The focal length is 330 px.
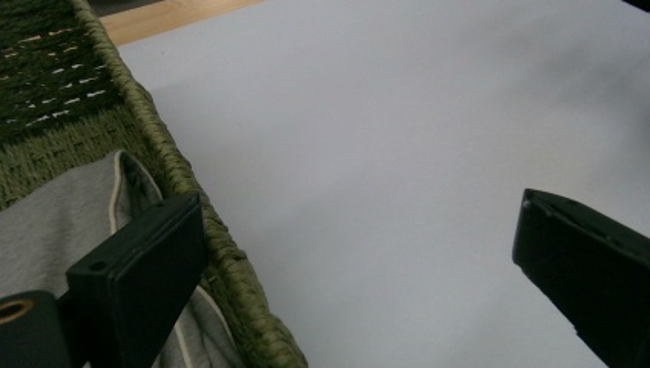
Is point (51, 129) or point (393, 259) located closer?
point (393, 259)

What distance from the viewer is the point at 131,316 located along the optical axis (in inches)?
2.39

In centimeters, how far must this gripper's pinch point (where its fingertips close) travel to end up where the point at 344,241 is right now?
12.2

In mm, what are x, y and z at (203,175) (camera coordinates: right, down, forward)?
(-93, -7, 252)

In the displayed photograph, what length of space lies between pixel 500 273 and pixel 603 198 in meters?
0.125

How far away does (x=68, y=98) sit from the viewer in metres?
0.253

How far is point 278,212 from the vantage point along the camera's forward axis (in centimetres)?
24.0

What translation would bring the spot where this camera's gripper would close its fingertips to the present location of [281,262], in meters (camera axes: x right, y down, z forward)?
(-0.039, 0.045, 0.106)

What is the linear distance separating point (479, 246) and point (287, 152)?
16.0 cm

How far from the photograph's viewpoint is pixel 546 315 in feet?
0.699

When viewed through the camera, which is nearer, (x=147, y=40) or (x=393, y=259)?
(x=393, y=259)

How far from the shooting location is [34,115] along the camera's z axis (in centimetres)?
24.6

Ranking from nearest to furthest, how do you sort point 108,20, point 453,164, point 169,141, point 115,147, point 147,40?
point 169,141
point 115,147
point 453,164
point 147,40
point 108,20

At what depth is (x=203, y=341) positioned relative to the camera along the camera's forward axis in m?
0.169

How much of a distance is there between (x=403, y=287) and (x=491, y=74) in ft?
0.840

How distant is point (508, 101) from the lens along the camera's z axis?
325 millimetres

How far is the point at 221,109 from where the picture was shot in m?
0.291

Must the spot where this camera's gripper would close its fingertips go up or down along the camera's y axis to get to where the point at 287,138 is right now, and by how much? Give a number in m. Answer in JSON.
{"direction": "up", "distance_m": 0.045}

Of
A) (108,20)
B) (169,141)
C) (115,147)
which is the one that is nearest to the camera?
(169,141)

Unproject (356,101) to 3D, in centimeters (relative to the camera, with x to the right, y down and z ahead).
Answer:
(2.9, -7.6, 30.9)

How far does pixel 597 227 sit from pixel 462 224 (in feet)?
0.601

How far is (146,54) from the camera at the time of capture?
0.324 m

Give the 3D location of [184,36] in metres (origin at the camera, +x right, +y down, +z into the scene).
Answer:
(-0.146, -0.154, 0.344)

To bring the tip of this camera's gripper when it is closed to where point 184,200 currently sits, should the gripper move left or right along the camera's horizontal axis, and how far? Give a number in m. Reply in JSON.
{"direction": "left", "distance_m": 0.045}

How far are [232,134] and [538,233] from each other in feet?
0.787

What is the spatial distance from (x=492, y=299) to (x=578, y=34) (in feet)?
1.228
